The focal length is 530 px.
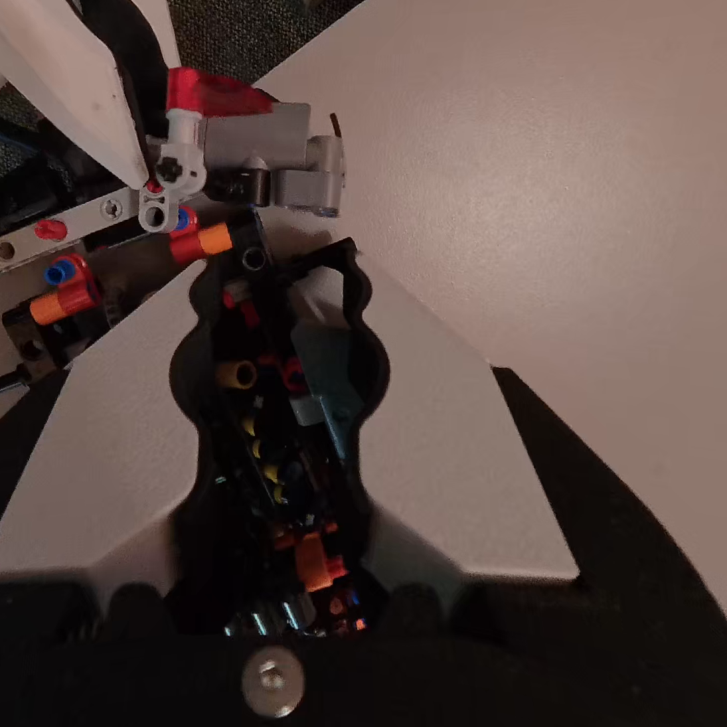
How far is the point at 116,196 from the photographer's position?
0.12 metres

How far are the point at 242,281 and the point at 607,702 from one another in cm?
10.7

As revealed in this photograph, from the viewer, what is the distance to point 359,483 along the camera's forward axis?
2.99 inches

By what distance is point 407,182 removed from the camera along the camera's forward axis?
16.1 centimetres

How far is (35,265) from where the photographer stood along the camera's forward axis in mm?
148

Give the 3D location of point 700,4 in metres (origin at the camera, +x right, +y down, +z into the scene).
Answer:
(0.093, -0.102, 0.159)

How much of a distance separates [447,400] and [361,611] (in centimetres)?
8.9

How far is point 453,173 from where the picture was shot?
0.16m

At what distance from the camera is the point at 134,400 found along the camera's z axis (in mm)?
82

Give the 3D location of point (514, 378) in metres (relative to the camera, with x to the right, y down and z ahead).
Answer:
(0.024, 0.002, 0.097)

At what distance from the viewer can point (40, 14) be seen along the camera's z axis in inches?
3.77

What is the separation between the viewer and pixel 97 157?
11.2 centimetres

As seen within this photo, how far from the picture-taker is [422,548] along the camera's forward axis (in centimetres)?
7.0

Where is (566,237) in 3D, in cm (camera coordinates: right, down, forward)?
(6.2, -4.1, 17.7)
